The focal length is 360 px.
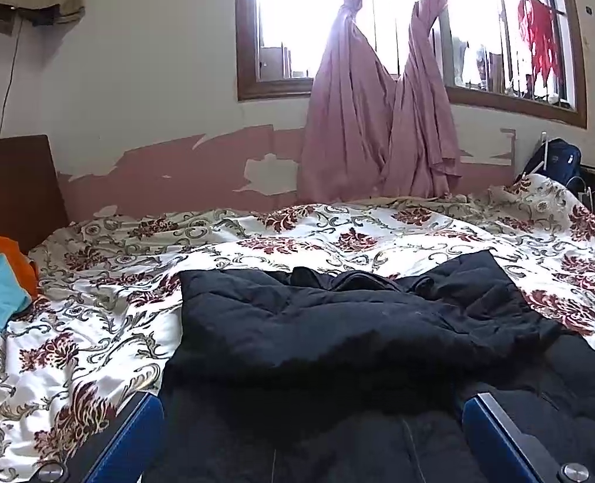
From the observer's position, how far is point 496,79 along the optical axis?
55.76 inches

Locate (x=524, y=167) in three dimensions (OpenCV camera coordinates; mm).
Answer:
(1082, -396, 1483)

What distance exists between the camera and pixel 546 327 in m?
0.379

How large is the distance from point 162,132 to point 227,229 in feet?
1.955

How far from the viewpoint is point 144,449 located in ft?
0.290

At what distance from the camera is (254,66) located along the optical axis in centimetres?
135.2

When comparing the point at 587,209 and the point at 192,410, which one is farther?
the point at 587,209

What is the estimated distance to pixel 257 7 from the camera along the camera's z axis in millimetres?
1287

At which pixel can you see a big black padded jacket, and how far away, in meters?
[355, 413], 0.302 meters

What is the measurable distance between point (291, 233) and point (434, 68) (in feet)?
3.138

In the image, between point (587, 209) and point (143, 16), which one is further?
point (143, 16)

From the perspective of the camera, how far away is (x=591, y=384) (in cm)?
27.9

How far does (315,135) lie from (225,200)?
45.1 cm

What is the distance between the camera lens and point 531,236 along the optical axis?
110.5cm

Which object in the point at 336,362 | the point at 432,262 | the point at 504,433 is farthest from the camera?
the point at 432,262

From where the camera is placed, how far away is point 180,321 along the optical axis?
478mm

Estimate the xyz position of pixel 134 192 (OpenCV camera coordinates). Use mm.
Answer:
(-703, -228, 1452)

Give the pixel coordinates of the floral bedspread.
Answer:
[378,237]

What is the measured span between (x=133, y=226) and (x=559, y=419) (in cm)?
130.3
